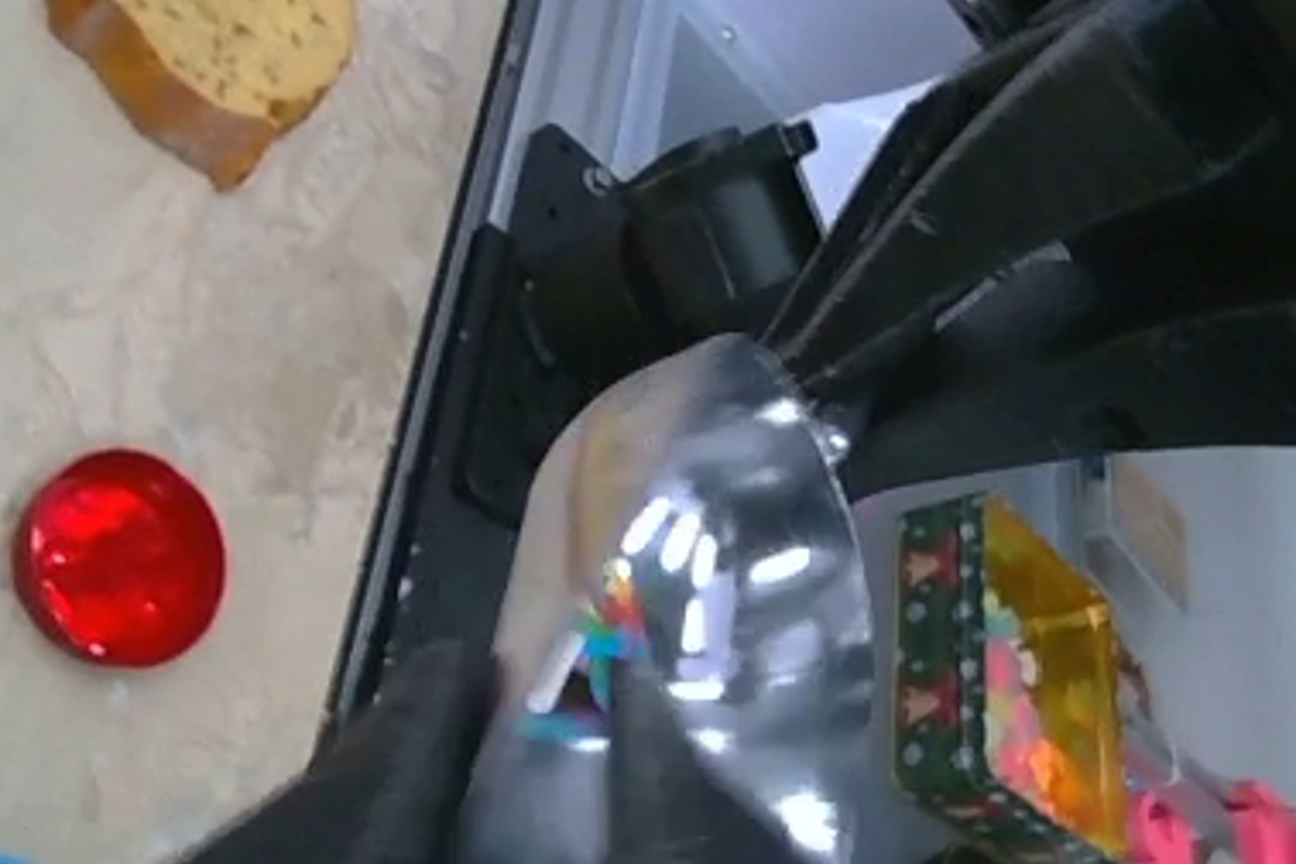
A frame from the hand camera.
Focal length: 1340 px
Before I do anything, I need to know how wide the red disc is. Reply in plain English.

0.062 m

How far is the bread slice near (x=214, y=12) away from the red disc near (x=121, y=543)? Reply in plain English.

Around 0.189 m.

